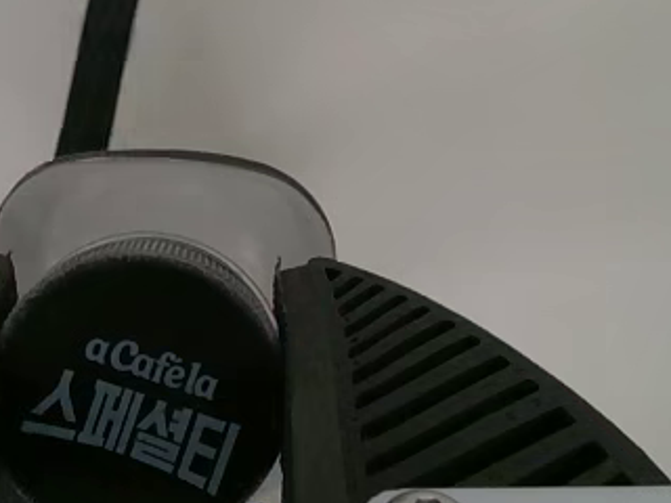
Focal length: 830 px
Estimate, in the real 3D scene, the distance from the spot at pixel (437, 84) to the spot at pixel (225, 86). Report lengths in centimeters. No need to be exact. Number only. 8
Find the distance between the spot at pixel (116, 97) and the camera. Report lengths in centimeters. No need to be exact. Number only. 30
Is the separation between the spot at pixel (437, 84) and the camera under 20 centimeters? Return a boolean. False
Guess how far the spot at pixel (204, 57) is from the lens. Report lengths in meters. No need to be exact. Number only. 0.30
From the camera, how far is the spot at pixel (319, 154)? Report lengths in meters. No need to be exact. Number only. 0.31
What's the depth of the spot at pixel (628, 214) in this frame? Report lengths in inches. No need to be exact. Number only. 13
